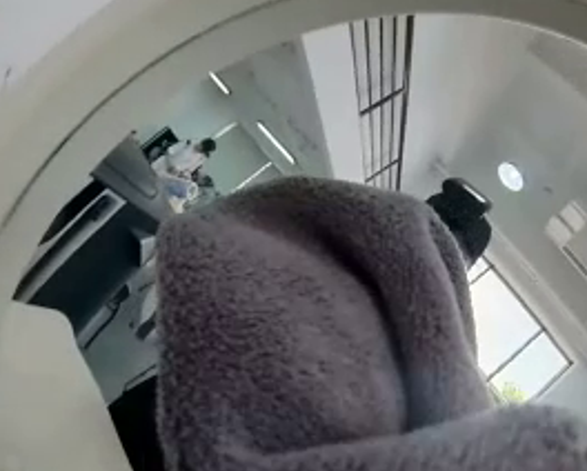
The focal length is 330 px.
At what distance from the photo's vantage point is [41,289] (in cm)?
82.8

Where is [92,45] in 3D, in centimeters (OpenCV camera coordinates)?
(-12.0, -11.5, 18.4)

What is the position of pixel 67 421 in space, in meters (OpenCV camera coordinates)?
(-0.393, 0.290, 0.472)

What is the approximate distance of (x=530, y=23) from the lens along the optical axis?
0.628ft

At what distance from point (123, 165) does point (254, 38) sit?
0.736m

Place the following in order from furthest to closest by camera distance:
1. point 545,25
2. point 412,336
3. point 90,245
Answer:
point 90,245 > point 545,25 > point 412,336

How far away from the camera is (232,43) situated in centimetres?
22.0

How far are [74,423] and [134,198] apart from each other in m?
0.535

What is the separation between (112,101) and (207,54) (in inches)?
2.66

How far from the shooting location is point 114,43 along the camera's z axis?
18.8 centimetres

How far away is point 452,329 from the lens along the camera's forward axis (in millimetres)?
72

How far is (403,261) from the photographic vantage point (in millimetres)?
82

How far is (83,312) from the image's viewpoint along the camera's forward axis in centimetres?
97.6

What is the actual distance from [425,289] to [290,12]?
213mm

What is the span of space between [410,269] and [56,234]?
0.913 m

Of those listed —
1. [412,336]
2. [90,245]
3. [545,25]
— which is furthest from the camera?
[90,245]

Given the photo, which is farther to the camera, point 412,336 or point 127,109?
point 127,109

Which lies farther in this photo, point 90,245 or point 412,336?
point 90,245

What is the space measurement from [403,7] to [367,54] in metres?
3.553

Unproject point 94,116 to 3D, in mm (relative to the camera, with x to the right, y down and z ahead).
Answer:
(-128, -79, 207)

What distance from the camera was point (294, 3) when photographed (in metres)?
0.207

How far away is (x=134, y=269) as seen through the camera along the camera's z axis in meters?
0.986
